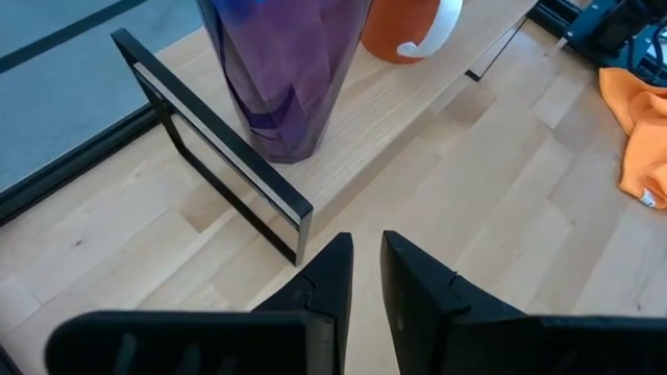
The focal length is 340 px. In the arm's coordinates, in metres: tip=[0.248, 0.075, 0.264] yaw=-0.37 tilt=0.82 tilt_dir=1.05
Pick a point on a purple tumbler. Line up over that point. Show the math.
Purple tumbler: pixel (286, 41)
Spot straight below the gripper: (305, 323)
Offset right in the image ~ -0.032 m
Offset up in the image ~ 0.089 m
Image right, in the arm's axes = (cos(yaw), sin(yaw)) = (cos(-0.37), sin(-0.37)) = (0.932, -0.362)
Image up, in the arm's axes = (-sin(yaw), cos(yaw)) = (0.362, 0.932)
Move = offset right * image right + offset up * image up = -0.032 * (0.932, -0.362) + 0.089 * (0.362, 0.932) = (0.002, 0.095) m
Goal = tip + move = (0.248, 0.075) + (0.002, 0.095) = (0.250, 0.170) m
Length of the move = sqrt(0.002**2 + 0.095**2) = 0.095 m
Lined up before moving (within 0.02 m)? 0.095 >= 0.02, so no
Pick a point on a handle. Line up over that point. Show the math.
Handle: pixel (431, 42)
Spot straight below the gripper: (305, 323)
Offset right in the image ~ 0.079 m
Offset up in the image ~ 0.197 m
Image right, in the arm's axes = (cos(yaw), sin(yaw)) = (cos(-0.37), sin(-0.37)) = (0.932, -0.362)
Image up, in the arm's axes = (-sin(yaw), cos(yaw)) = (0.362, 0.932)
Move = offset right * image right + offset up * image up = 0.079 * (0.932, -0.362) + 0.197 * (0.362, 0.932) = (0.145, 0.155) m
Goal = tip + move = (0.248, 0.075) + (0.145, 0.155) = (0.393, 0.230) m
Length of the move = sqrt(0.145**2 + 0.155**2) = 0.212 m
Lined up before moving (within 0.02 m)? 0.212 >= 0.02, so no
